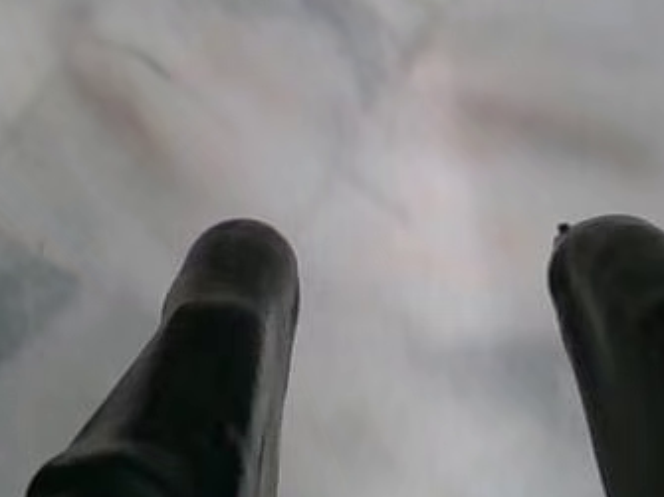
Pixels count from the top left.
viewer distance to the point at (444, 307) (mm) = 678
the point at (476, 139) depth (mm) = 713
depth at the point at (125, 264) (mm) = 689
camera depth of the point at (427, 315) (mm) = 676
sensor-to-point at (502, 155) distance (mm) = 710
the point at (133, 240) depth from viewpoint (mm) = 694
depth at the point at (470, 189) (mm) = 704
